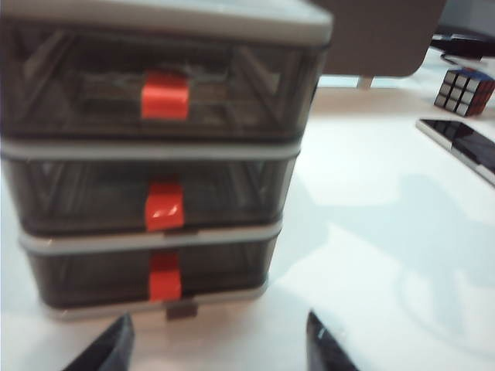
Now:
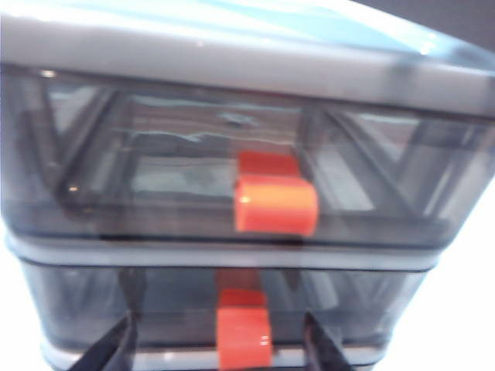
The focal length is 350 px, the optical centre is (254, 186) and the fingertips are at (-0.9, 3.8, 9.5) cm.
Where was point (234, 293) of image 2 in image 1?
[158, 186]
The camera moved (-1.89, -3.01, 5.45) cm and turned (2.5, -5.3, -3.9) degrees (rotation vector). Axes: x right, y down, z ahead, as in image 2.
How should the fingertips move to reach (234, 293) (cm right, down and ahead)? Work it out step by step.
Match in image 1: (158, 186)
Lens distortion: small
With the camera's turn undone = (158, 186) rotated by (-2.5, 5.3, 3.9) degrees = (192, 196)
Disparity in y = 196 - 293 = -97 px
Pixels from centre = 196 - 186 = 10 px
Depth = (focal length · move down - pixels from centre · move ahead) / disparity = (350 · (-3.01) - 10 · 5.45) / (-97) = (-1053.5 - 54.5) / (-97) = -1108 / (-97) = 11.4 cm
Right of the camera = (x - centre x) · depth / focal length = (234 - 254) · 11.4 / 350 = -0.7 cm
Down from the camera = (y - centre y) · depth / focal length = (293 - 186) · 11.4 / 350 = 3.5 cm
Offset = (right, down, depth) - fingertips = (-0.7, 3.5, 11.4) - (-0.9, 3.8, 9.5) = (0.2, -0.3, 1.9) cm
Between the fingers? no
